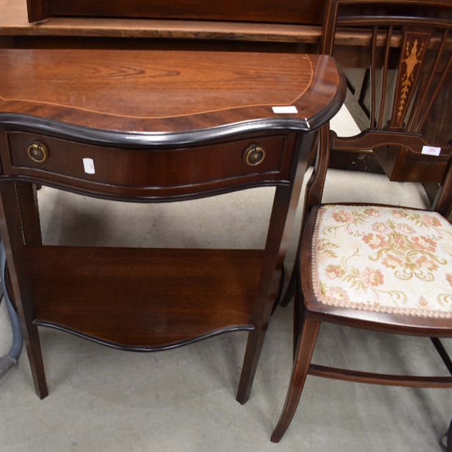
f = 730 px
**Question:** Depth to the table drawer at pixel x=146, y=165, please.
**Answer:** The depth is 129 cm.

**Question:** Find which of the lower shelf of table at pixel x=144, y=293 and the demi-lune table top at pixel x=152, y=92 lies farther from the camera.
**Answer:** That's the lower shelf of table.

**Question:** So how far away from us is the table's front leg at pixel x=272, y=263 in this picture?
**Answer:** Roughly 151 cm from the viewpoint.

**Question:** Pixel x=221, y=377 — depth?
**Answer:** It's about 188 cm away.

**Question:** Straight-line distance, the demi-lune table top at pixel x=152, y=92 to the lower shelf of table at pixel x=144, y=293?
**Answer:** About 58 cm.

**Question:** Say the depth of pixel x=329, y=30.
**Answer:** 161 cm or so.

